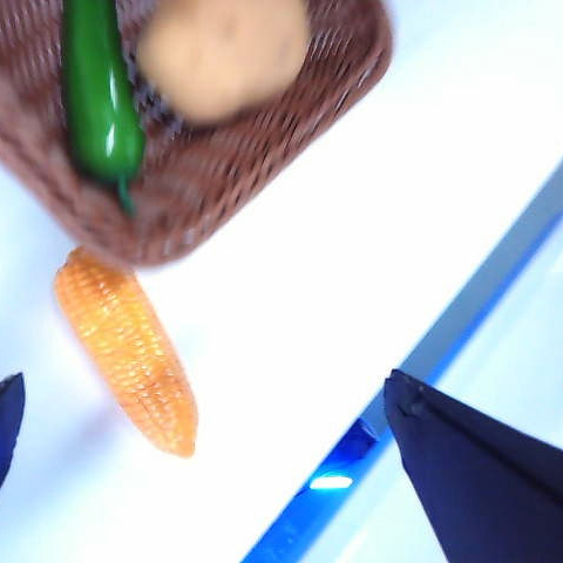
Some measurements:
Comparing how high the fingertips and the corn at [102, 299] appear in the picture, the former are lower.
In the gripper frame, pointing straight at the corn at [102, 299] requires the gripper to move down.
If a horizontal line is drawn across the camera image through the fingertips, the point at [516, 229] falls above it.
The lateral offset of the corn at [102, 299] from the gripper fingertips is 5.4 cm to the left.
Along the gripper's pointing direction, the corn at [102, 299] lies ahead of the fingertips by 13.8 cm.
